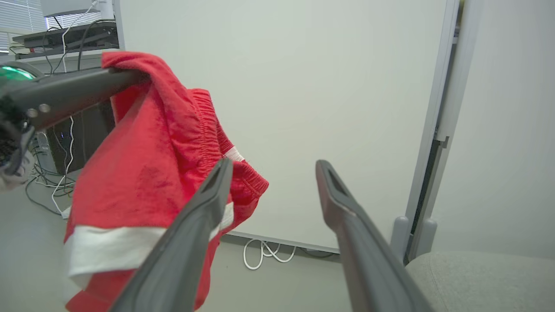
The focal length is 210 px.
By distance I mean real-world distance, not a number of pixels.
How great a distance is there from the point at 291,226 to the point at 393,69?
0.58 metres

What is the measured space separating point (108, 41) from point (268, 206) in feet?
3.21

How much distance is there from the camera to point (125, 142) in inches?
4.50

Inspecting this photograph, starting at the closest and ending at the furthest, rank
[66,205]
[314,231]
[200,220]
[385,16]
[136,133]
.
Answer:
1. [200,220]
2. [136,133]
3. [385,16]
4. [314,231]
5. [66,205]

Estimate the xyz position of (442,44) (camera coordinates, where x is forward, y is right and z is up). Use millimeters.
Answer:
(495, 407, 270)

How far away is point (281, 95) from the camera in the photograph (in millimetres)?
629

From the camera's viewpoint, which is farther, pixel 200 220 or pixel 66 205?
pixel 66 205

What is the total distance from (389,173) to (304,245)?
385 mm

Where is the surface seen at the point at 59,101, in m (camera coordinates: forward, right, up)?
(0.113, -0.120, 0.030)

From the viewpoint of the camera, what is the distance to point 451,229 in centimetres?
62.3

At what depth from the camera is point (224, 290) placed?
66.6 cm

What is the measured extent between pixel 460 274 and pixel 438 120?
1.302 feet

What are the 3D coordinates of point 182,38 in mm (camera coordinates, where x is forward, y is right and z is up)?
(654, -293, 367)

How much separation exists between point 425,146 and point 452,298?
402mm

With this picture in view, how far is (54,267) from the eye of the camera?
723mm

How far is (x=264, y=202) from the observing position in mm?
749

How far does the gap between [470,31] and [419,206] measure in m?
0.48

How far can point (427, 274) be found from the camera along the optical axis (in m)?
0.35

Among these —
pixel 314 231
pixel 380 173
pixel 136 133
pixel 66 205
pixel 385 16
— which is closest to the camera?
pixel 136 133

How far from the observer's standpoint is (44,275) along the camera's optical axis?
2.259 feet

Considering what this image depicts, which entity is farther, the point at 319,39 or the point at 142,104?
the point at 319,39

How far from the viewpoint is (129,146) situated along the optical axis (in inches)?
4.42

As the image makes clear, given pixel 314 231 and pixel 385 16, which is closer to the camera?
pixel 385 16
